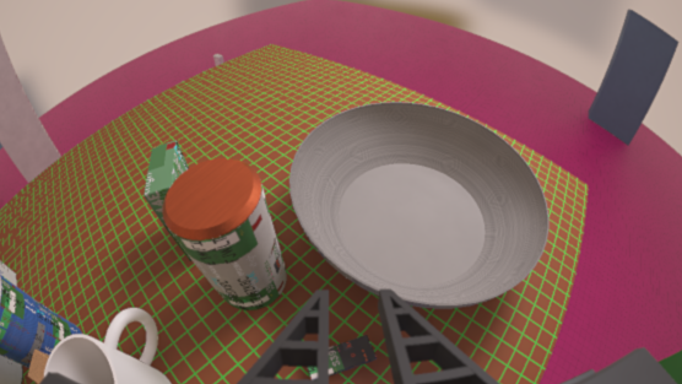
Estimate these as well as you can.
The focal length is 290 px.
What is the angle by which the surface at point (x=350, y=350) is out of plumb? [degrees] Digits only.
90
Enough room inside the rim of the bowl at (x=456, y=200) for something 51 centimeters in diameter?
No.
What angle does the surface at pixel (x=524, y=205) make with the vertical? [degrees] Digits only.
30
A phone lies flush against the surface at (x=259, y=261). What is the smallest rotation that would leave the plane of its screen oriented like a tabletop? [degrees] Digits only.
90
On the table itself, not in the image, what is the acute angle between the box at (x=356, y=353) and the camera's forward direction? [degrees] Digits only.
69
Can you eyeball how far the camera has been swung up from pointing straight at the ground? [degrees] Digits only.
42
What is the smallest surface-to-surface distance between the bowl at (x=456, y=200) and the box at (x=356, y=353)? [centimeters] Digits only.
4
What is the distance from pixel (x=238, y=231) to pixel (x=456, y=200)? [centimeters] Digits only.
25
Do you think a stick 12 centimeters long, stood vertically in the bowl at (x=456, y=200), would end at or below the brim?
No.
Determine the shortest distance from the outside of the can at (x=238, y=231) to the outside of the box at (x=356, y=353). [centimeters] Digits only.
5
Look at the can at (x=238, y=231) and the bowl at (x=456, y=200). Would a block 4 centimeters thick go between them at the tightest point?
No.
